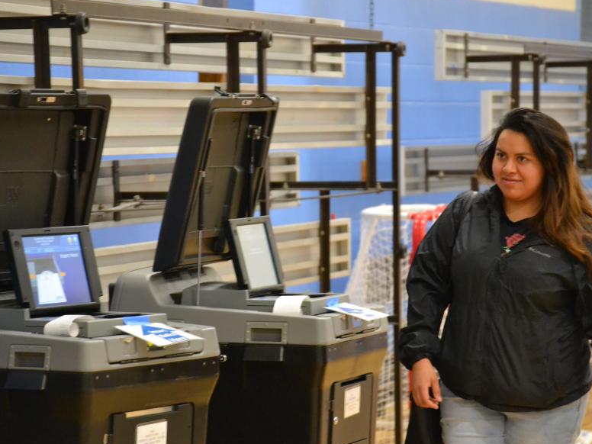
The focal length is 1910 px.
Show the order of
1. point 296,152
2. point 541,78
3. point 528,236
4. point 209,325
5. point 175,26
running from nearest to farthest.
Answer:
point 528,236
point 209,325
point 175,26
point 296,152
point 541,78

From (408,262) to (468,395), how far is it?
518 centimetres

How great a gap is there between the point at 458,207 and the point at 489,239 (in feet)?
0.58

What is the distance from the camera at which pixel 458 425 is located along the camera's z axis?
15.0 ft

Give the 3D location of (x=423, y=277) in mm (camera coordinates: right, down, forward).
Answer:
(311, 136, 4675)

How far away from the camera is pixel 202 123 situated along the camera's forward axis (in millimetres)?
5596

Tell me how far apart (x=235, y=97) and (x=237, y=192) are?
1.57ft

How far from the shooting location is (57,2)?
209 inches

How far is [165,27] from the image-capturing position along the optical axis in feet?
22.5

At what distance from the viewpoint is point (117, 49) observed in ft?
22.0

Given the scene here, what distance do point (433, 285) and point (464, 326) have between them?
17 cm

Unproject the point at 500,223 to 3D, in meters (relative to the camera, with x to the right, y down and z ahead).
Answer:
(0.50, 0.00, 4.63)

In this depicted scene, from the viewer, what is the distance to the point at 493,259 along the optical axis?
4.52 meters

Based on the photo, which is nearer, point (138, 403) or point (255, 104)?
point (138, 403)

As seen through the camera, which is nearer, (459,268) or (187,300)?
(459,268)

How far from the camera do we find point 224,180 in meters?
6.04

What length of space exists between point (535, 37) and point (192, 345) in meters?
8.48

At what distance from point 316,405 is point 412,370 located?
3.89 feet

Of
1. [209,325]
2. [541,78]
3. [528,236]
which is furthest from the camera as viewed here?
[541,78]

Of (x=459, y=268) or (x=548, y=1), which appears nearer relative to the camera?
(x=459, y=268)

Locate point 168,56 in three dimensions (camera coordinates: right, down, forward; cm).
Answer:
(-47, -60, 696)

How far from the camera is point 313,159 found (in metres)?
9.65

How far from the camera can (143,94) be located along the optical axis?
6872 millimetres
